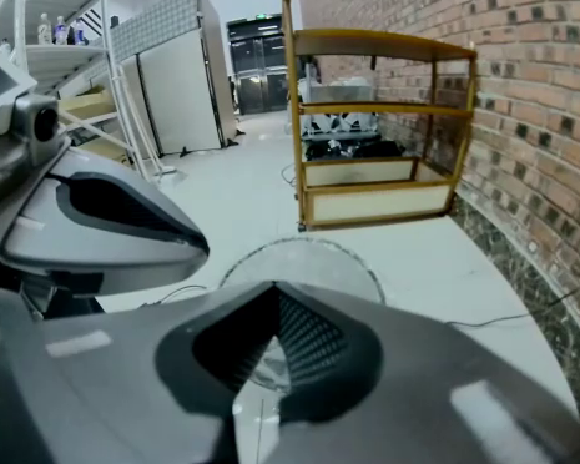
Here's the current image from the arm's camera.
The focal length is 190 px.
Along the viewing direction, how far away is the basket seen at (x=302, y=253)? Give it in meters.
It's 0.35 m away.
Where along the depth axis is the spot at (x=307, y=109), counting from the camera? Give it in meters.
Roughly 0.45 m.
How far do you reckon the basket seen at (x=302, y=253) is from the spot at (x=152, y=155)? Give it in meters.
Around 1.30 m, point to point.
